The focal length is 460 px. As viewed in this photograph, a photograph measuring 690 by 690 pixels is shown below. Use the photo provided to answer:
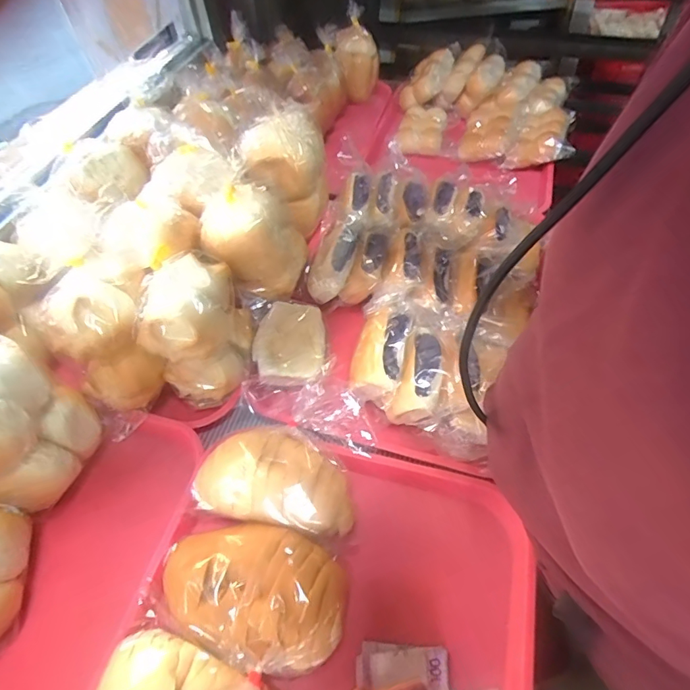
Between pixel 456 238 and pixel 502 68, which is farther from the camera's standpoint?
pixel 502 68

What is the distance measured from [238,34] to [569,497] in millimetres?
860

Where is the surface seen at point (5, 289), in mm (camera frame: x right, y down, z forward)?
(-332, -54, 454)

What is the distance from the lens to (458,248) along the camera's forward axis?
0.580 metres

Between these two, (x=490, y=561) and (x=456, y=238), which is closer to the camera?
(x=490, y=561)

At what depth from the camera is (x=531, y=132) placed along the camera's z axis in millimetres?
730

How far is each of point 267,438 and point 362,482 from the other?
0.326ft

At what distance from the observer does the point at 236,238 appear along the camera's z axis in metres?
0.466

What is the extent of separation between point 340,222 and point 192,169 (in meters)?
0.180

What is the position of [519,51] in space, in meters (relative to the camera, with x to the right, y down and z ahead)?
(0.310, -0.521, 0.824)

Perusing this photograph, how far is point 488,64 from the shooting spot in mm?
810

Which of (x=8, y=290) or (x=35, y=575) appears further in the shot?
(x=8, y=290)

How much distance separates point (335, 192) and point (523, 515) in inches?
20.61

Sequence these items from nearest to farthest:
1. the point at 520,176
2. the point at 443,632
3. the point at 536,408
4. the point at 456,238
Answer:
the point at 536,408
the point at 443,632
the point at 456,238
the point at 520,176

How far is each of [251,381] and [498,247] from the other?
324 millimetres

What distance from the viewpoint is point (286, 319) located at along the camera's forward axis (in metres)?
0.511

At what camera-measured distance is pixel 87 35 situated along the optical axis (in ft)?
2.078

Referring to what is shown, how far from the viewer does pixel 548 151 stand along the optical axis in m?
0.714

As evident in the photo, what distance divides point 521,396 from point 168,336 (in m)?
0.297

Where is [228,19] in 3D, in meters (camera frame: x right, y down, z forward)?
(-0.182, -0.508, 0.725)

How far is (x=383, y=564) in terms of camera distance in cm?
39.9

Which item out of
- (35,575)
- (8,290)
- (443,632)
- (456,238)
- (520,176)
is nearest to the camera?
(443,632)

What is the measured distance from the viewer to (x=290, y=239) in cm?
51.5
